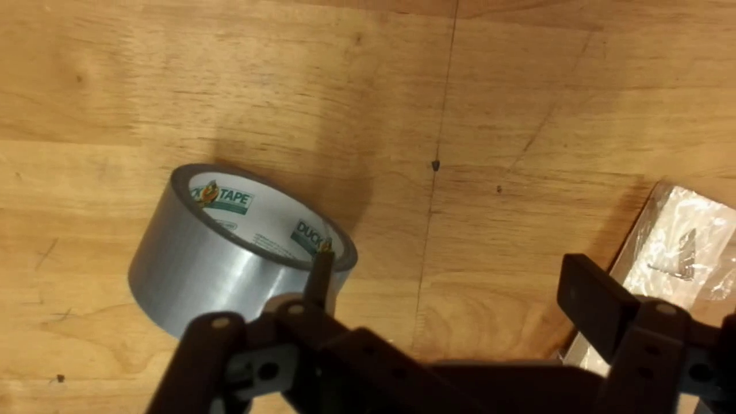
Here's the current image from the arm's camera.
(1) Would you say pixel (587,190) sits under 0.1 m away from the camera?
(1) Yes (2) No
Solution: 2
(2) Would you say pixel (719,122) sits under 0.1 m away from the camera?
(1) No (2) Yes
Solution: 1
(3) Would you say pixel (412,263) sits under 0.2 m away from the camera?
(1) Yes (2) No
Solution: 2
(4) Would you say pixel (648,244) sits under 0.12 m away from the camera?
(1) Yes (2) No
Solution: 2
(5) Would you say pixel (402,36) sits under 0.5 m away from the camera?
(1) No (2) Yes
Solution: 2
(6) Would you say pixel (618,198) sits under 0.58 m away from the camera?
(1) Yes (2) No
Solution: 1
